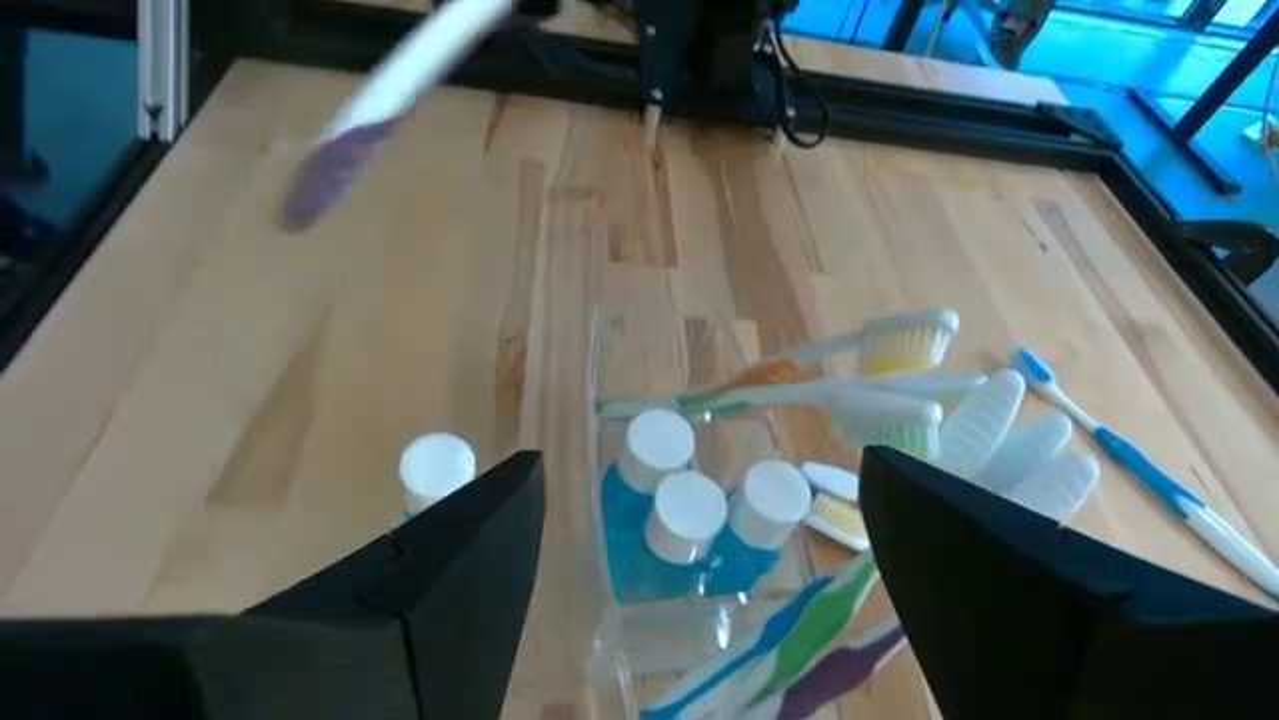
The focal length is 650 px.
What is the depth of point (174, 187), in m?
0.371
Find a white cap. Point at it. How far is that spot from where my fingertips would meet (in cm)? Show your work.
Where the fingertips would meet: pixel (715, 470), depth ≈ 10.9 cm
White cap: pixel (690, 507), depth ≈ 19.6 cm
Ahead = object depth - fingertip depth = 19.6 - 10.9 = 8.7 cm
Right of the fingertips ≈ 0.1 cm
Down from the fingertips ≈ 2.6 cm
Total distance = sqrt(ahead^2 + right^2 + down^2) = sqrt(8.7^2 + 0.1^2 + 2.6^2) = 9.1 cm
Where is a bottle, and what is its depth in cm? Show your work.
Position in the image: (774, 493)
Edge pixels: (716, 595), (792, 466)
Size in pixels = sqrt((792 - 716)^2 + (595 - 466)^2) = 150 px
True size ≈ 5.0 cm
Distance from the camera = focal length * true size / size in pixels = 650 * 5.0 / 150 = 21.7 cm
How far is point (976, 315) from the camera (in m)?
0.428
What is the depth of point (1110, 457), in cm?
36.9
